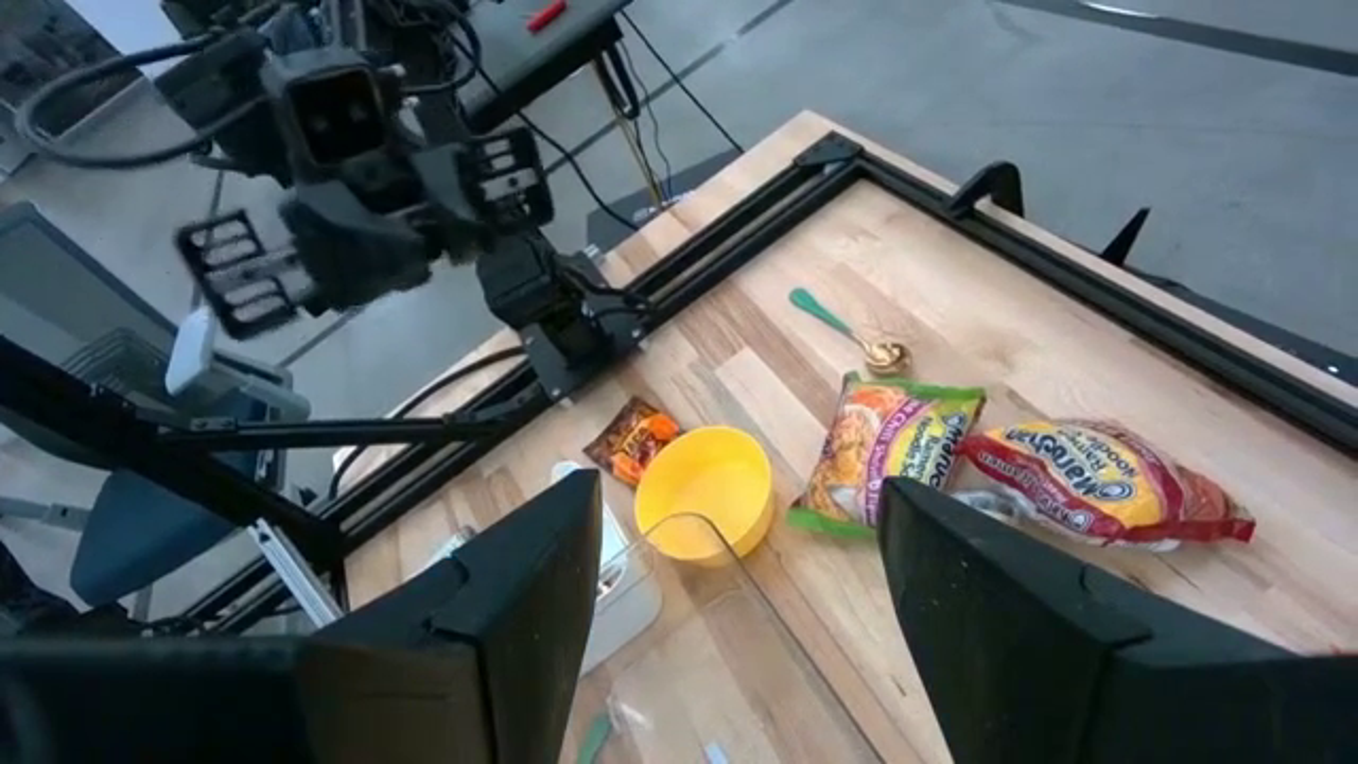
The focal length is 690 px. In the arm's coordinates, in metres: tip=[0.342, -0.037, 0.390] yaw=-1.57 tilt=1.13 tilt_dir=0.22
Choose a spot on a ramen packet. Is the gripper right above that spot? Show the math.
Ramen packet: pixel (902, 423)
Going straight down, the gripper lands: below the image
Offset right in the image: about 0.012 m
Offset up in the image: about 0.268 m
Image right, in the arm's axes = (cos(yaw), sin(yaw)) = (cos(-1.57), sin(-1.57)) = (0.001, -1.000)
Image up, in the arm's axes = (-sin(yaw), cos(yaw)) = (1.000, 0.001)
Move = offset right * image right + offset up * image up = 0.012 * (0.001, -1.000) + 0.268 * (1.000, 0.001) = (0.268, -0.012) m
New position = tip + move = (0.342, -0.037) + (0.268, -0.012) = (0.610, -0.049) m
Distance to move = sqrt(0.268^2 + (-0.012)^2) = 0.268 m
Lined up (within 0.02 m)? 0.268 >= 0.02, so no
